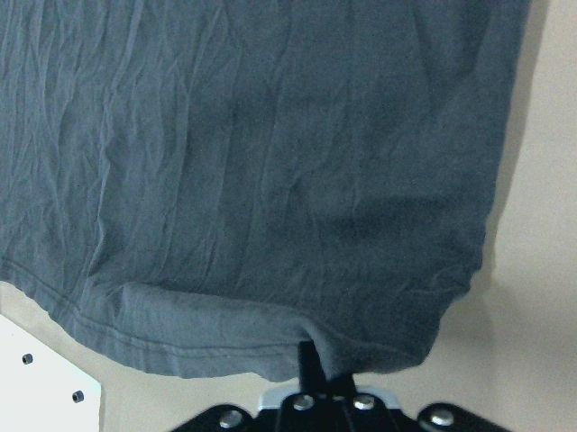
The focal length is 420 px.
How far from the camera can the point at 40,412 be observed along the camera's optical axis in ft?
1.478

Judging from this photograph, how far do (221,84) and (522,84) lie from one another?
16.9cm

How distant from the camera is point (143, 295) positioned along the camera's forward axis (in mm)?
268

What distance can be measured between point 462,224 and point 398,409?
11.5 centimetres

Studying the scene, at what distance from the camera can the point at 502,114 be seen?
0.188m

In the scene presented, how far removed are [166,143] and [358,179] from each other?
15.0cm

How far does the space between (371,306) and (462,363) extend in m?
0.055

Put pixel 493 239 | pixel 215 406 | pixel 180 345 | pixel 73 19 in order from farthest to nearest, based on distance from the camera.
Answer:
pixel 73 19, pixel 180 345, pixel 493 239, pixel 215 406

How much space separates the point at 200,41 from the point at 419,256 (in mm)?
196

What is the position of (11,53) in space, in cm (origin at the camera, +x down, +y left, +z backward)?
(-15.6, 26.9, -40.1)

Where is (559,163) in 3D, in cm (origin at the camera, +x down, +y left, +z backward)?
(-2.3, -11.8, -18.3)

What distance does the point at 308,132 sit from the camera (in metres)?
0.237

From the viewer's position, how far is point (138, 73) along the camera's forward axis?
310mm

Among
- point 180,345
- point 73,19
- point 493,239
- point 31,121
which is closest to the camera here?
point 493,239

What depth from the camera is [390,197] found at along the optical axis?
21.2 cm

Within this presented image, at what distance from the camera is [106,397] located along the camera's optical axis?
0.400m

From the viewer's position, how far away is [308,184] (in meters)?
0.238

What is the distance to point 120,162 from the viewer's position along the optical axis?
325 mm

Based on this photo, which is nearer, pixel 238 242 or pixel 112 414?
pixel 238 242

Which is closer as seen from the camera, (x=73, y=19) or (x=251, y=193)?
(x=251, y=193)

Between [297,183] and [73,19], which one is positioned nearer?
[297,183]

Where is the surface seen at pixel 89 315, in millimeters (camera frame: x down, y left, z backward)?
(75, 148, -309)
